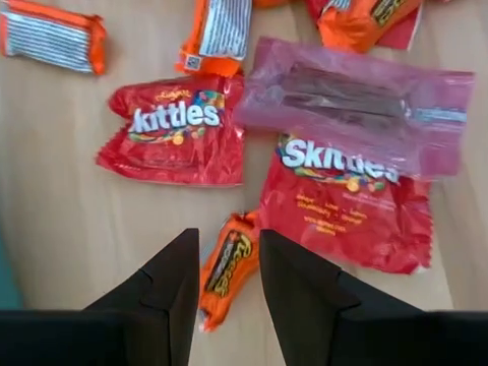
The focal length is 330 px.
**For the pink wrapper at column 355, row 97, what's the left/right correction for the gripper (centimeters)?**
My estimate is 6.9 centimeters right.

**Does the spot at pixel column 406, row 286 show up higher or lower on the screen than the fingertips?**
In the picture, the spot at pixel column 406, row 286 appears lower than the fingertips.

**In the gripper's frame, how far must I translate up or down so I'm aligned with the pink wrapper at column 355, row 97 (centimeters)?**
Shift 4.0 centimeters up.

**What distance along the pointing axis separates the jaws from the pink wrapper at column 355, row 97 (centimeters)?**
8.3 centimeters or so.

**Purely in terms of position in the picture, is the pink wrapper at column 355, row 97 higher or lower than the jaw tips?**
In the picture, the pink wrapper at column 355, row 97 appears higher than the jaw tips.

